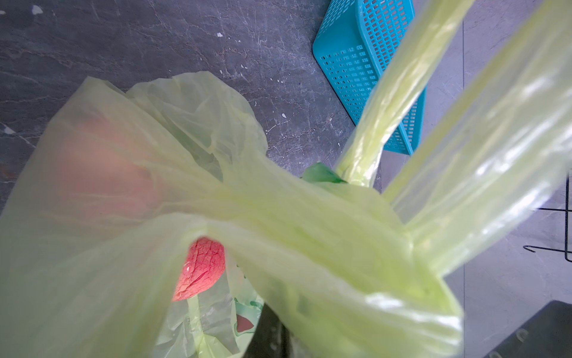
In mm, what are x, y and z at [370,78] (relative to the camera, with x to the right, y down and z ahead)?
(136, -141, 321)

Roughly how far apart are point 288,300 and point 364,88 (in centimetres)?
35.1

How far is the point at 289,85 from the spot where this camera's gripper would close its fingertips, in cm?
27.4

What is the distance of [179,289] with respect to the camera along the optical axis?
150mm

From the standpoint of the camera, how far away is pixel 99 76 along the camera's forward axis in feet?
0.511

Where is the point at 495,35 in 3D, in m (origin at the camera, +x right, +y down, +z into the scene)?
(0.472, -0.286, 0.447)

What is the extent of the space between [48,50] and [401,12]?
1.858 ft

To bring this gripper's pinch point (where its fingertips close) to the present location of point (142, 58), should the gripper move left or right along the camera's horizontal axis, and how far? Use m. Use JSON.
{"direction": "left", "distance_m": 0.126}

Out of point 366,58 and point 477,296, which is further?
point 477,296

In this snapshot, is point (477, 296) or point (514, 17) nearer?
point (514, 17)

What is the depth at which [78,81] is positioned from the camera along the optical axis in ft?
0.484

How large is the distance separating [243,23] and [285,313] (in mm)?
288

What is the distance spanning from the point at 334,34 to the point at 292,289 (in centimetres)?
32.8

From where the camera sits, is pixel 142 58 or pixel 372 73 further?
pixel 372 73

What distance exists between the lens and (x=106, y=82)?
0.518 feet

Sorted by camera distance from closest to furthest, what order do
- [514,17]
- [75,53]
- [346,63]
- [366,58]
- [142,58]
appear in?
[75,53] < [142,58] < [366,58] < [346,63] < [514,17]

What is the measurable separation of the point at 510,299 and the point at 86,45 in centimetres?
83.4

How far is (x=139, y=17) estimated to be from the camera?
17.4cm

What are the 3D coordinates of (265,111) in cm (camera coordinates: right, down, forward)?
(-2.7, -7.7, 27.4)

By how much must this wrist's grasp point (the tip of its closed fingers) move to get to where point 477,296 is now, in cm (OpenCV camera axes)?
(48.8, 24.8, 41.2)

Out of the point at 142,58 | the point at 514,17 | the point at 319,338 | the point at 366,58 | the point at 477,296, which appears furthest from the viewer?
the point at 477,296

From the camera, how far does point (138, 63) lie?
174 millimetres

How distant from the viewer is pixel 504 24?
1.430ft

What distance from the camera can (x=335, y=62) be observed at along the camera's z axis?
0.332 metres

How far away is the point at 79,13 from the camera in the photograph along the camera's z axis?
148 mm

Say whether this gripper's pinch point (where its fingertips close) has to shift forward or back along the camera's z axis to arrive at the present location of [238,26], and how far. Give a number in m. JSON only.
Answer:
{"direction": "forward", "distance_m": 0.148}

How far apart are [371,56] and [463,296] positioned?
0.628 m
